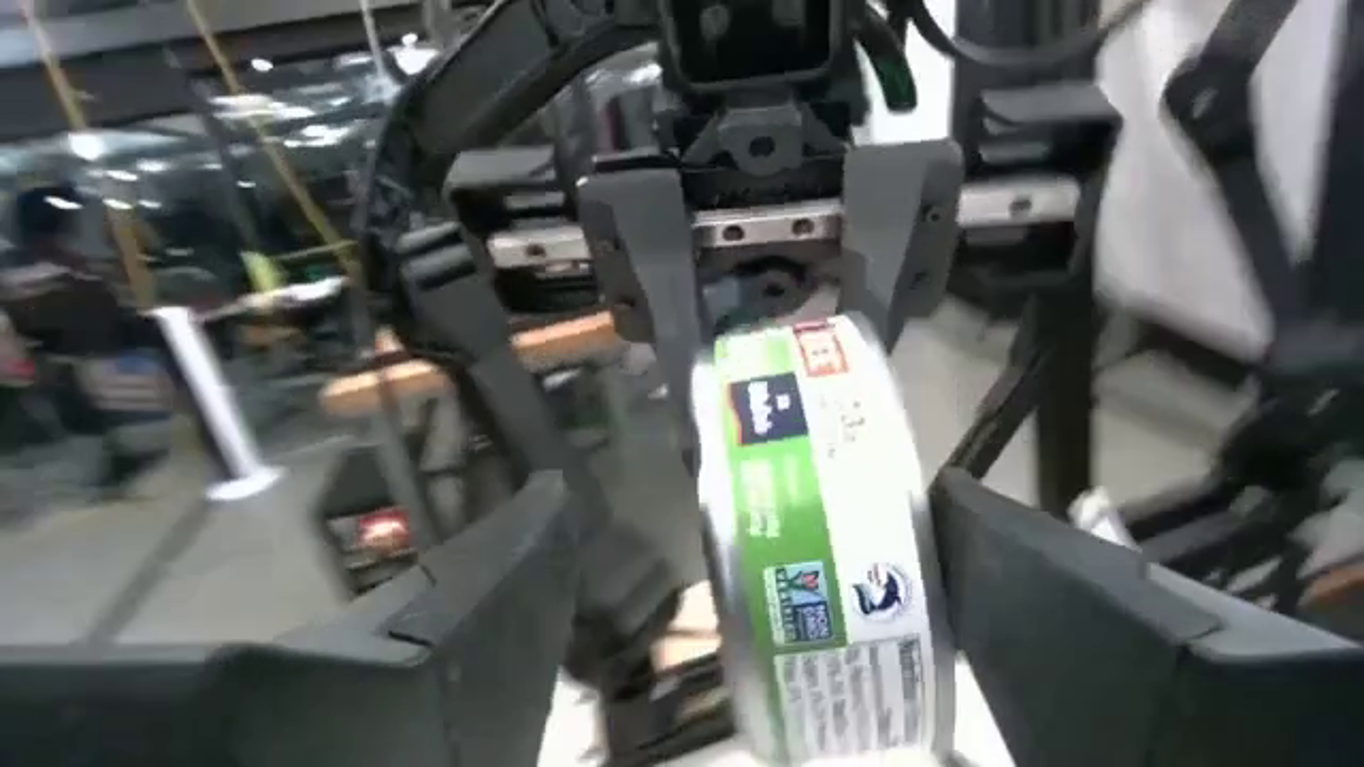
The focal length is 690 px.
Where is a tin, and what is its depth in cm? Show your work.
Position in the image: (836, 650)
Endpoints: (710, 567), (930, 528)
Size in pixels = √((930 − 710)² + (567 − 528)²) = 223 px
Real size ≈ 3.2 cm
Depth = focal length × real size ÷ size in pixels = 690 × 3.2 ÷ 223 = 9.9 cm
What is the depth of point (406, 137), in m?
0.38
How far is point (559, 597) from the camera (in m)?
0.09
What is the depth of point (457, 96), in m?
0.35
